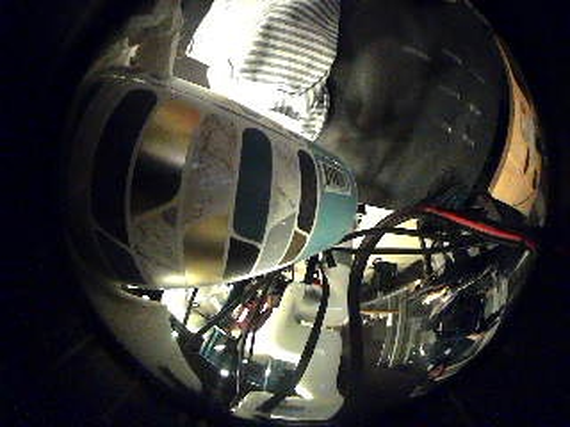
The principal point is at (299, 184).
Input: Could you check if pixel [401, 109] is closer to the camera than 28 cm?
Output: Yes
Input: Check if pixel [398, 177] is closer to camera than pixel [350, 82].
Output: No
Input: From where this photo was taken, how far away is pixel [319, 66]? (Unit: cm)
Output: ~14.0 cm
Input: What depth would a depth sensor at the camera report for pixel [266, 89]? (Unit: cm)
Output: ~17.8 cm
Input: what depth is pixel [293, 102] at
(Unit: cm)
Output: ~17.8 cm
Input: Estimate the real-world distance between pixel [401, 109] and pixel [333, 75]. (Unit: cm)
Output: ~12.5 cm
